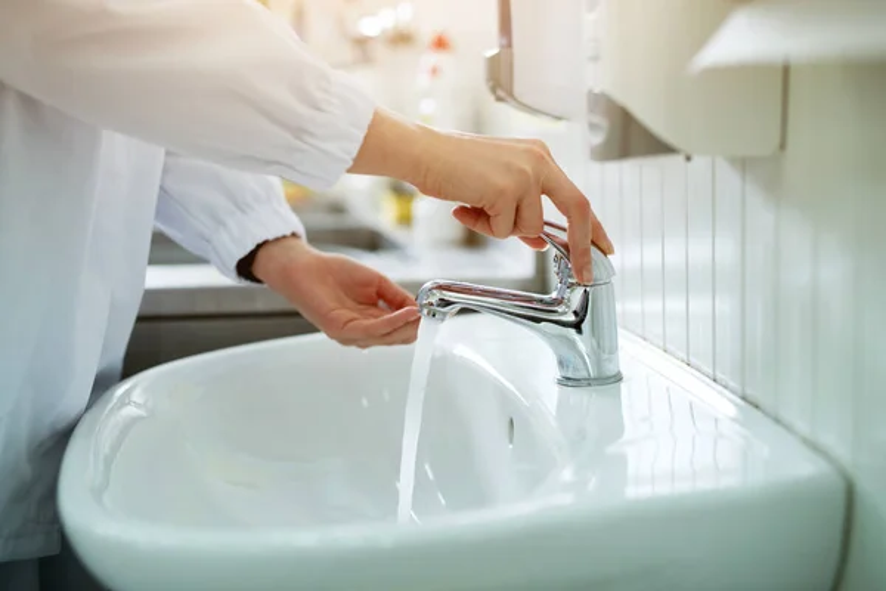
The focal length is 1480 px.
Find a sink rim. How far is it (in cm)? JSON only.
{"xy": [372, 532], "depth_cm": 93.0}
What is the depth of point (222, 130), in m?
1.04
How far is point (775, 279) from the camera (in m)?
1.10
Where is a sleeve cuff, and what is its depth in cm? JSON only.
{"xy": [337, 133], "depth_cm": 105.0}
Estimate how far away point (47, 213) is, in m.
1.18
